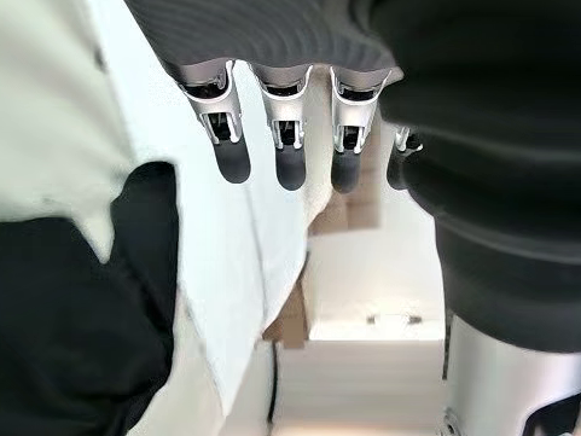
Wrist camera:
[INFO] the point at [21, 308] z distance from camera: 35.7 cm
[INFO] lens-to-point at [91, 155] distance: 45.8 cm
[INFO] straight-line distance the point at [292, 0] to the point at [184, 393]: 68.3 cm
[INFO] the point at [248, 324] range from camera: 94.7 cm
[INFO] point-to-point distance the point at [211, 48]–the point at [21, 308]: 37.2 cm
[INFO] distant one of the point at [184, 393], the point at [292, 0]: the point at [184, 393]
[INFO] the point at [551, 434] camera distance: 6.7 cm
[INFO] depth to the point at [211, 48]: 9.2 cm
